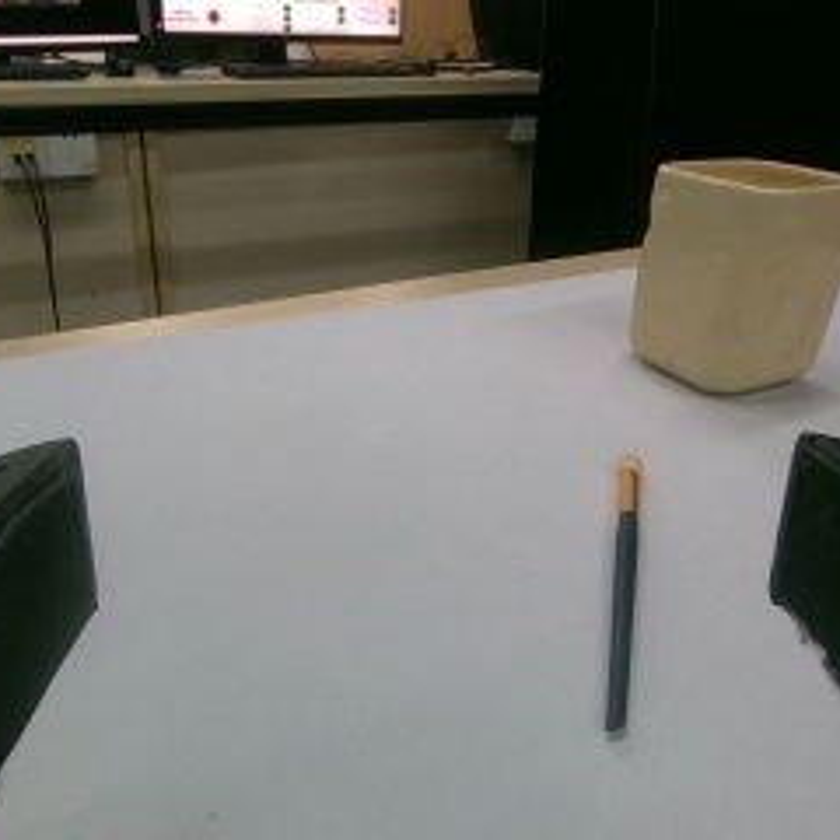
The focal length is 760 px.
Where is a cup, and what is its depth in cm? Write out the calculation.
Position in the image: (757, 218)
Edges: (643, 256), (839, 295)
Size in pixels = √((839 − 643)² + (295 − 256)²) = 200 px
Physical size ≈ 10.0 cm
Distance = focal length × physical size ÷ size in pixels = 760 × 10.0 ÷ 200 = 38.0 cm
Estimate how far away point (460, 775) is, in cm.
20.0
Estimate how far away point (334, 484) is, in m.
0.326
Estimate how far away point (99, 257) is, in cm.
147.7
